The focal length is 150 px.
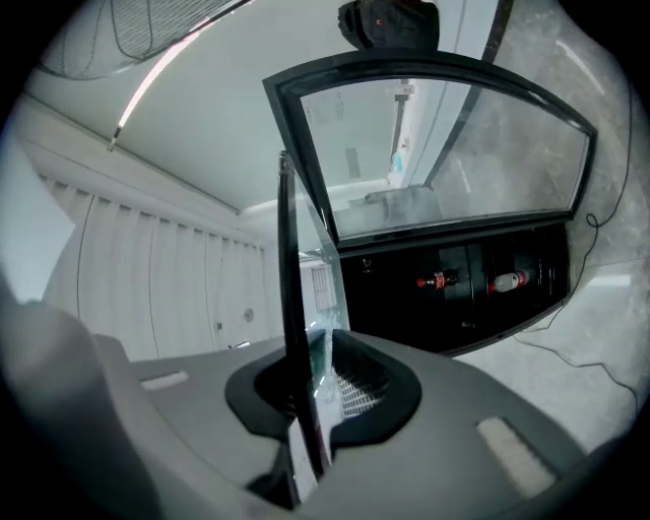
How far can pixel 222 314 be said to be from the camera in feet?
6.041

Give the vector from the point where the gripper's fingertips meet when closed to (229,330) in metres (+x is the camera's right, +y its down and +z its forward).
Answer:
(-1.427, 1.040, 1.767)

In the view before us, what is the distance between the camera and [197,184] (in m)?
1.277

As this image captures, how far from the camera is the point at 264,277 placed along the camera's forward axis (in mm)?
3014

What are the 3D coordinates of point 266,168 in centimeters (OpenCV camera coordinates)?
(-59.9, -86.2, 132.7)

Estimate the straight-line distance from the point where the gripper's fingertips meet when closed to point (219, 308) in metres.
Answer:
2.363

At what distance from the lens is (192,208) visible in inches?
53.40

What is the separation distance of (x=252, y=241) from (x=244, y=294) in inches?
37.28

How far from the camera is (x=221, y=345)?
1673mm

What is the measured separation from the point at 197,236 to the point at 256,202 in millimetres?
910

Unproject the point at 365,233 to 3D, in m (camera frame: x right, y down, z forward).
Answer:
(0.087, -0.053, 0.347)

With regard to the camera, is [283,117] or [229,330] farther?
[229,330]

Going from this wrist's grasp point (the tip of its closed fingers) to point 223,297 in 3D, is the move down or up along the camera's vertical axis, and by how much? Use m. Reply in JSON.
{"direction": "down", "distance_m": 0.547}

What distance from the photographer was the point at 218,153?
1.009 meters

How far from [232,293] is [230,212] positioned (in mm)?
1200

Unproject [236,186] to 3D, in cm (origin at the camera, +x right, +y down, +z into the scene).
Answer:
(-102.9, -78.2, 148.9)

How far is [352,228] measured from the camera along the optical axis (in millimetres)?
339

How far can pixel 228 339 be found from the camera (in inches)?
71.14

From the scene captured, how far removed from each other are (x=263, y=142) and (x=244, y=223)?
52.50 inches

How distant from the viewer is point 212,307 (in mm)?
1705

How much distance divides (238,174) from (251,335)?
96.22 inches

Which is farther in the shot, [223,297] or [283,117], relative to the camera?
[223,297]

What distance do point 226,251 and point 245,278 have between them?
22.97 inches
